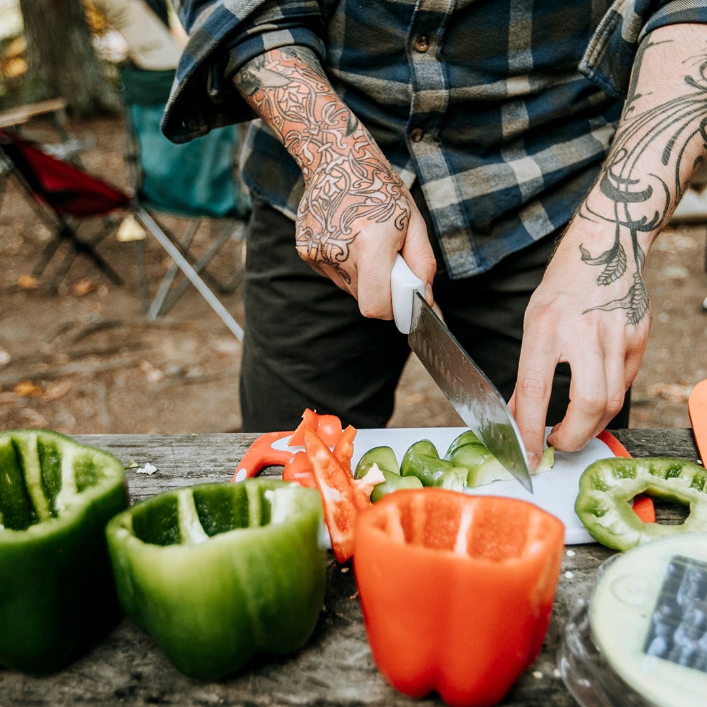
the chef knife depth from viewpoint ... 21.2 inches
lens-to-red bell pepper half near x=456, y=590 distance ... 14.8 inches
the green bell pepper half near x=14, y=547 z-depth ... 14.9 inches
depth reading for the point at x=297, y=313 ... 26.9 inches
the point at x=655, y=497 distance to camera ... 20.5 inches
the point at x=333, y=165 depth ... 22.5 inches
the chef knife near x=458, y=373 distance from the green bell pepper half near x=14, y=547 ... 9.5 inches
camera range to the point at x=504, y=46 ... 24.3 inches
